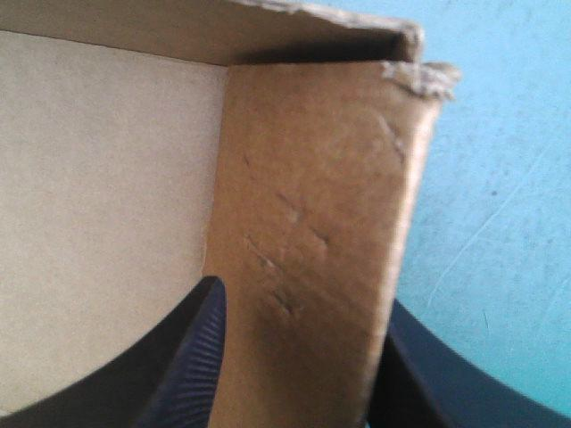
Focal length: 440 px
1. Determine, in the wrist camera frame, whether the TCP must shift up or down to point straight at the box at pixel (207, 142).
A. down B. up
B. up
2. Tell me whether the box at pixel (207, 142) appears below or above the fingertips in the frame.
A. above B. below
A. above
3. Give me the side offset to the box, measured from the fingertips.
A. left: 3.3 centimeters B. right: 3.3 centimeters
A. left: 3.3 centimeters
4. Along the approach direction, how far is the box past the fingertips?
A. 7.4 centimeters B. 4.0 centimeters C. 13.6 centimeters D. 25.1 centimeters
A. 7.4 centimeters
